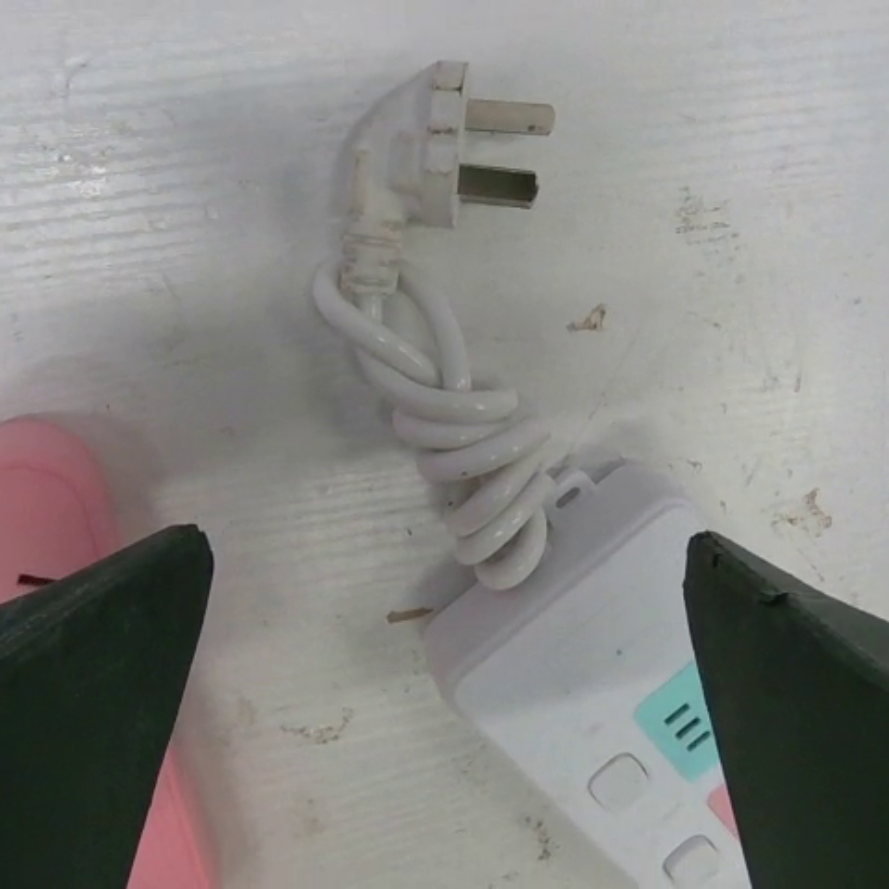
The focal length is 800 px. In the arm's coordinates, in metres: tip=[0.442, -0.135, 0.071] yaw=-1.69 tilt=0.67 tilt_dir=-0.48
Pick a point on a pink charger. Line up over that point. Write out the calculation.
Pink charger: at (10, 519)
Where the gripper would land: (391, 460)
Error right in the image ≈ -0.081 m
Error up in the image ≈ 0.002 m
Image right, in the arm's axes = (cos(yaw), sin(yaw)) = (cos(-1.69), sin(-1.69)) = (-0.119, -0.993)
Image up, in the arm's axes = (-sin(yaw), cos(yaw)) = (0.993, -0.119)
Move = error right × image right + error up × image up = -0.081 × (-0.119, -0.993) + 0.002 × (0.993, -0.119) = (0.012, 0.080) m
Goal = tip + move = (0.442, -0.135) + (0.012, 0.080) = (0.454, -0.055) m
Length of the move = √(0.012² + 0.080²) = 0.081 m
Lined up to begin with (within 0.02 m)? 0.081 ≥ 0.02, so no
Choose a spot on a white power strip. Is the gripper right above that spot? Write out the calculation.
White power strip: at (560, 656)
Where the gripper would land: (391, 460)
Error right in the image ≈ 0.037 m
Error up in the image ≈ -0.046 m
Image right, in the arm's axes = (cos(yaw), sin(yaw)) = (cos(-1.69), sin(-1.69)) = (-0.119, -0.993)
Image up, in the arm's axes = (-sin(yaw), cos(yaw)) = (0.993, -0.119)
Move = error right × image right + error up × image up = 0.037 × (-0.119, -0.993) + (-0.046) × (0.993, -0.119) = (-0.050, -0.031) m
Goal = tip + move = (0.442, -0.135) + (-0.050, -0.031) = (0.392, -0.166) m
Length of the move = √((-0.050)² + (-0.031)²) = 0.059 m
Lined up (within 0.02 m)? 0.059 ≥ 0.02, so no
